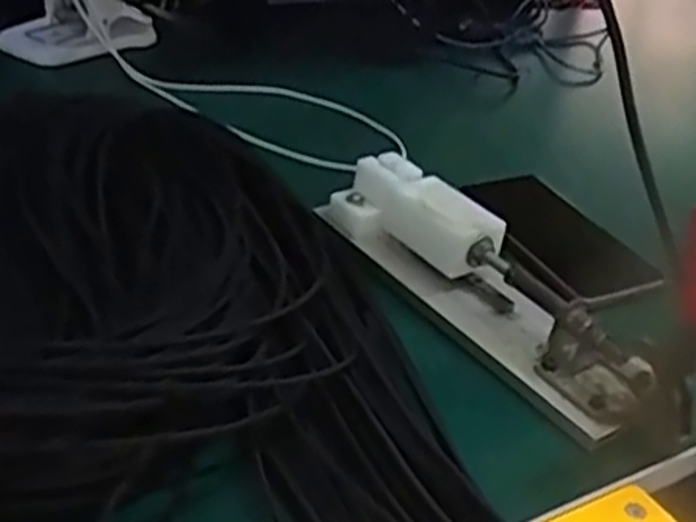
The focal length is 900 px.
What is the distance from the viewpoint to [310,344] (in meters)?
0.489

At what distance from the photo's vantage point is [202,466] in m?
0.428

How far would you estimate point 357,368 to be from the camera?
1.546ft

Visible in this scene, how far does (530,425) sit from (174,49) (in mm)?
631

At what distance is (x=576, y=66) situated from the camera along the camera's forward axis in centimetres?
107.6

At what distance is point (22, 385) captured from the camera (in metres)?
0.364

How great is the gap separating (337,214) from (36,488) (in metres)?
0.307

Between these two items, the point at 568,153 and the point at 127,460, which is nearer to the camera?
the point at 127,460

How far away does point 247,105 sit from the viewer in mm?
823

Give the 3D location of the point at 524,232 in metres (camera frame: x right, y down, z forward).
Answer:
(0.145, -0.024, 0.739)

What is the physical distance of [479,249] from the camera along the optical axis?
21.74 inches

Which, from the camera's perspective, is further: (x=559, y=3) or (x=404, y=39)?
(x=559, y=3)

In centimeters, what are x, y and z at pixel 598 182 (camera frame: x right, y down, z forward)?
(33.2, -10.5, 119.5)

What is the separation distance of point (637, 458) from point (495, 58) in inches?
25.59

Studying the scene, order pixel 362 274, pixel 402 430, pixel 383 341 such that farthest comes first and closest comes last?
pixel 362 274, pixel 383 341, pixel 402 430

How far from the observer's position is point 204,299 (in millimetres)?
478

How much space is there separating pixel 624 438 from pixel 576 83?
698mm

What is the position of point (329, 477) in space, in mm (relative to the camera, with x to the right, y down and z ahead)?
(-9, 98, 410)

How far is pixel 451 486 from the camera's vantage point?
42.5 centimetres

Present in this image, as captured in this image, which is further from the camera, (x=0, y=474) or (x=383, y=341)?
(x=383, y=341)

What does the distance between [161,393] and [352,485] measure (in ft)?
0.311

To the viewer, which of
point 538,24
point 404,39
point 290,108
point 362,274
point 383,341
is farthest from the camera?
point 538,24

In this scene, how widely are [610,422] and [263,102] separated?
0.470 meters
